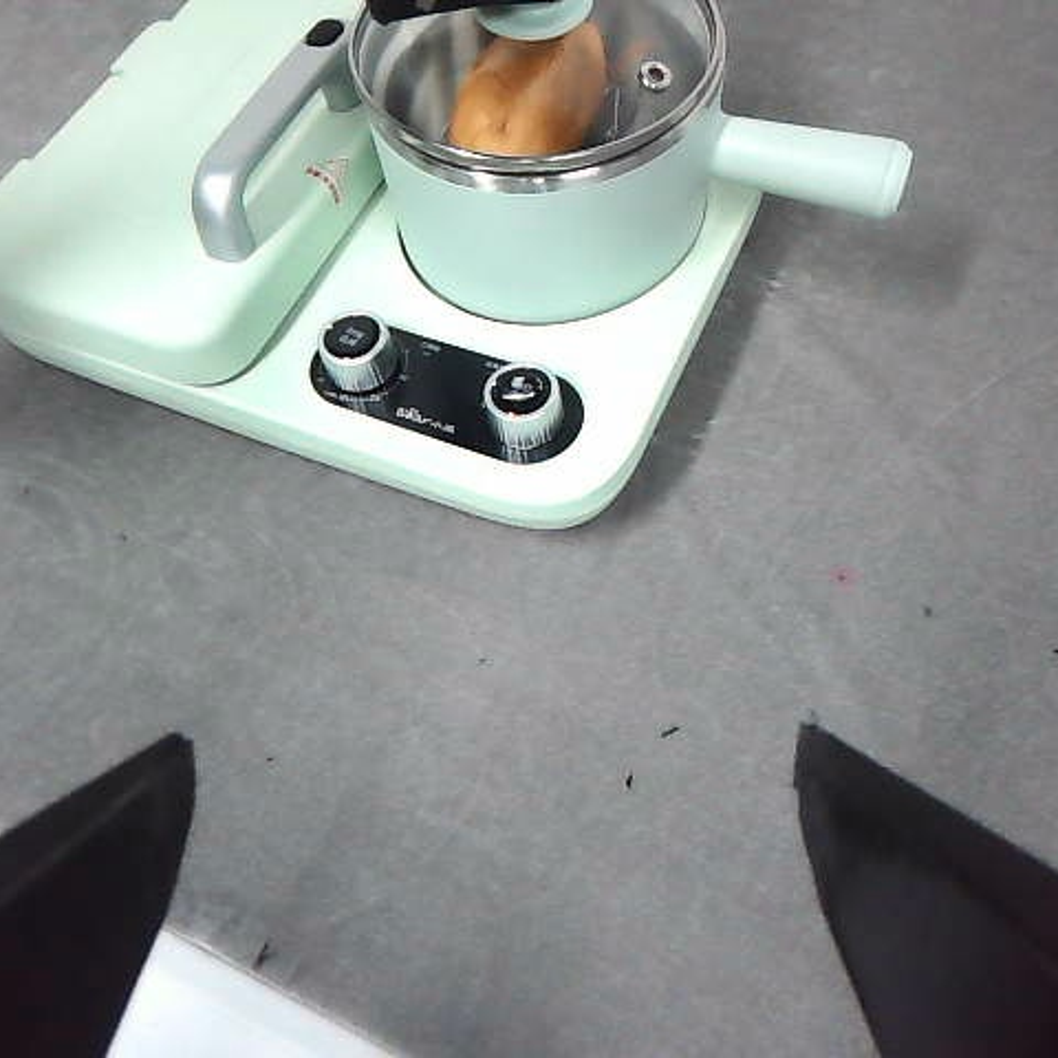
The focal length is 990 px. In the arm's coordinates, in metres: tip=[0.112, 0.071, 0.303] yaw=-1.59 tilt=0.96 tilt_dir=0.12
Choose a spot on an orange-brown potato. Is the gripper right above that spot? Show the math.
Orange-brown potato: at (527, 95)
Spot straight below the gripper: (638, 1039)
Offset right in the picture ≈ -0.016 m
Offset up in the picture ≈ 0.347 m
Picture right, in the arm's axes = (cos(yaw), sin(yaw)) = (cos(-1.59), sin(-1.59)) = (-0.019, -1.000)
Picture up, in the arm's axes = (-sin(yaw), cos(yaw)) = (1.000, -0.019)
Move = offset right * picture right + offset up * picture up = -0.016 * (-0.019, -1.000) + 0.347 * (1.000, -0.019) = (0.347, 0.009) m
Goal = tip + move = (0.112, 0.071) + (0.347, 0.009) = (0.459, 0.080) m
Distance to move = sqrt(0.347^2 + 0.009^2) = 0.347 m
Lined up (within 0.02 m)? 0.347 >= 0.02, so no
